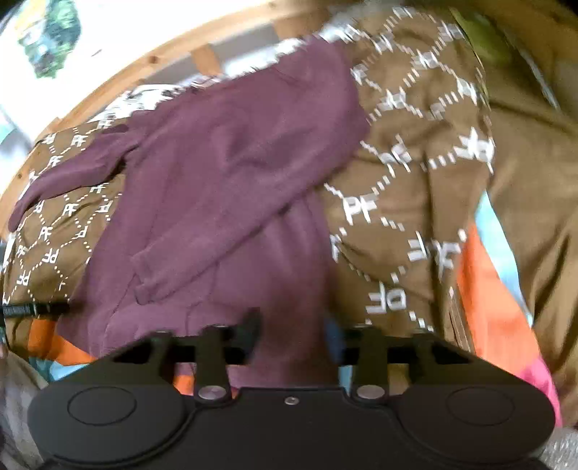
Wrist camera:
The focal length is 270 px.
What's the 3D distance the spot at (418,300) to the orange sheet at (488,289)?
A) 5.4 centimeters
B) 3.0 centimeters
A)
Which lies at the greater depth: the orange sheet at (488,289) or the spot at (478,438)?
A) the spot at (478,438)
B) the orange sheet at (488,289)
B)
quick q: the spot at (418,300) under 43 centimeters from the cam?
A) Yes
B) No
A)
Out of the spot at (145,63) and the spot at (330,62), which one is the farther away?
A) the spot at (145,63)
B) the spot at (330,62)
A)
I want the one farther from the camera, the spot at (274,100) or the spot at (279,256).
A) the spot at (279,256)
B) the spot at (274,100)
B)
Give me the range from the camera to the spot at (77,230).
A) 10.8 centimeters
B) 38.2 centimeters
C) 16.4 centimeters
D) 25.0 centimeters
B)
